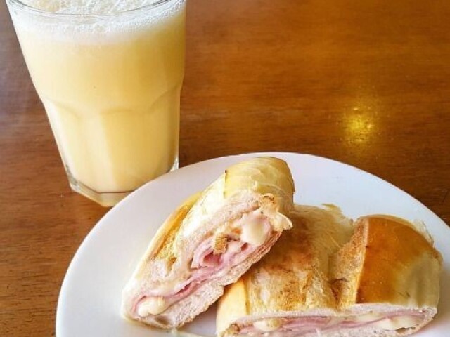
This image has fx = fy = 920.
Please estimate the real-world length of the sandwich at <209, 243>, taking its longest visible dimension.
Probably 10 centimetres.

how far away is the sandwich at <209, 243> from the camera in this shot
Somewhere near 42 centimetres.

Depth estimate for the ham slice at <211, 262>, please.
Around 42 centimetres.

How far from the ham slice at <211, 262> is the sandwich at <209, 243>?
They're about 1 centimetre apart.

